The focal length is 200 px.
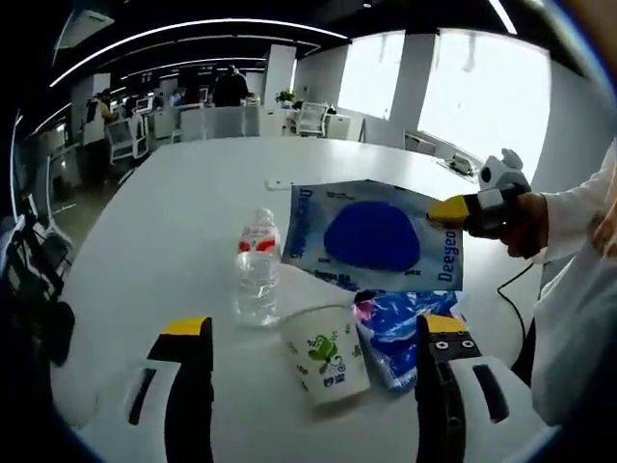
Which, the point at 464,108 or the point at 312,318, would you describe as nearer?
the point at 312,318

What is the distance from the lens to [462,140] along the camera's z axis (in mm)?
1851

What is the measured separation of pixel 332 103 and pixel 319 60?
1.73 metres

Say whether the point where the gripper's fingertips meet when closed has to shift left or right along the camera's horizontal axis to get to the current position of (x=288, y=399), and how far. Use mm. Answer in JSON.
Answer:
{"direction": "left", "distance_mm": 21}

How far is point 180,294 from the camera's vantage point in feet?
0.68

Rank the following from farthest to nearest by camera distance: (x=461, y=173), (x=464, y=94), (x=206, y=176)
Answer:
1. (x=464, y=94)
2. (x=461, y=173)
3. (x=206, y=176)

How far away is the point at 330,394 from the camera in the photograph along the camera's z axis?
116 mm

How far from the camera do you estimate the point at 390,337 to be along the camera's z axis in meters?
0.17

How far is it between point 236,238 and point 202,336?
24.5 cm

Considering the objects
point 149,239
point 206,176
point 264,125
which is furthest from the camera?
point 264,125

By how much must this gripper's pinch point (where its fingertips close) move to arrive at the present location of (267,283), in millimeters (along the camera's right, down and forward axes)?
(-48, 8, 84)

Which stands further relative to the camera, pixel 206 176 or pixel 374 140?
pixel 374 140

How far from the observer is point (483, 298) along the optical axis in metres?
0.27

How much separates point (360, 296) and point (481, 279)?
0.982 ft

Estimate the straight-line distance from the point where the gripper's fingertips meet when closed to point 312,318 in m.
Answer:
0.04

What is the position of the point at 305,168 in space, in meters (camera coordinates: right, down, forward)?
(-0.029, -0.185, 0.607)

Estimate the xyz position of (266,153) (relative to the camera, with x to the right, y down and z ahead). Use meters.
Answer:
(-0.173, -0.271, 0.689)

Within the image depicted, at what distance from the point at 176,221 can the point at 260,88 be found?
5940 millimetres

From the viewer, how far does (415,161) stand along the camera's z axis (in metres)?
1.05

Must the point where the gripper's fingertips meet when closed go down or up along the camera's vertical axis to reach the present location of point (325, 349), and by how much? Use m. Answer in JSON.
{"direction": "down", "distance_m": 0.045}

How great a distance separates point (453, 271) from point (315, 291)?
17.0 centimetres

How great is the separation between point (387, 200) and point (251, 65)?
626.3 cm

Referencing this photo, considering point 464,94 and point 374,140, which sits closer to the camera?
point 374,140

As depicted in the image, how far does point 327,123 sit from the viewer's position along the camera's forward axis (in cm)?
308.2

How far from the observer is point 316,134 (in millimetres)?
3185

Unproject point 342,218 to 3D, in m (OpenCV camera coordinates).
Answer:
(0.030, -0.011, 0.212)

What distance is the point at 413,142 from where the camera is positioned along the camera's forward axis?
81.29 inches
